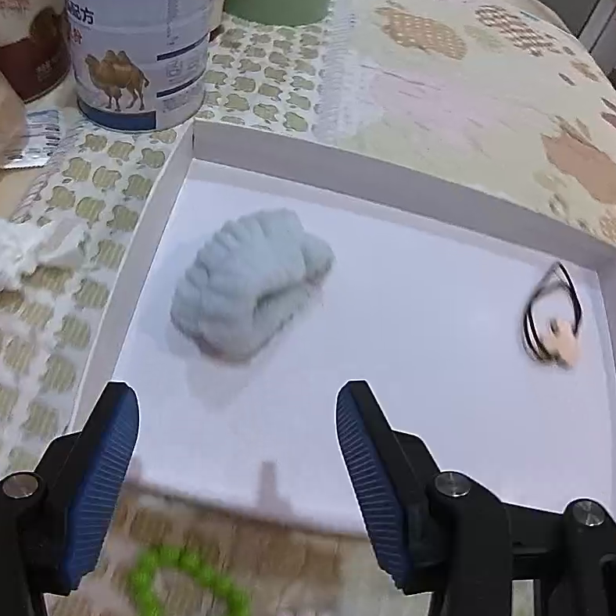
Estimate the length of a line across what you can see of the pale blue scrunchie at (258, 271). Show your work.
True size ~ 5.6 cm
Opposite edges: (206, 243), (288, 319)
Apparent size = sqrt((288 - 206)**2 + (319 - 243)**2) = 112 px
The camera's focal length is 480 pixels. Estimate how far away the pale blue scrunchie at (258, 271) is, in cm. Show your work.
Depth = focal length * true size / apparent size = 480 * 5.6 / 112 = 24.0 cm
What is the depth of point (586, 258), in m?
0.302
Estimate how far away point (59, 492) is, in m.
0.075
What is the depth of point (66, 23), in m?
0.319
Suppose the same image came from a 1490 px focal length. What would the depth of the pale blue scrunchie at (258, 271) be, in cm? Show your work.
Depth = focal length * true size / apparent size = 1490 * 5.6 / 112 = 74.5 cm
